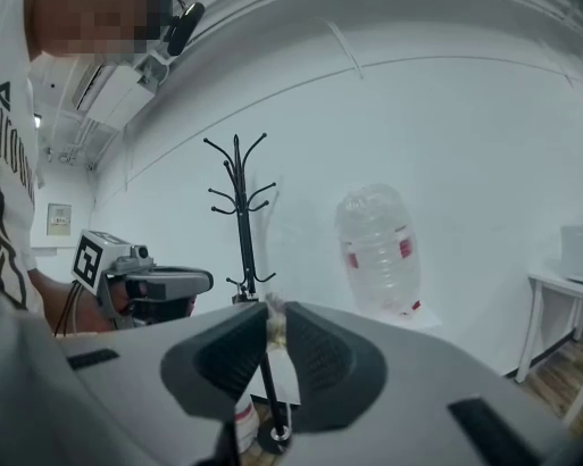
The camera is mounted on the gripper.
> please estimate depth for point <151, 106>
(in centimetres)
145.7
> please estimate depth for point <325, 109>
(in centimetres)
84.4
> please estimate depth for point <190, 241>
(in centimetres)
115.9
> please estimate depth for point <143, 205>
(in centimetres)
140.8
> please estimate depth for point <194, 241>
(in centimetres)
114.4
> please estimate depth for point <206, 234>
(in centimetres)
110.8
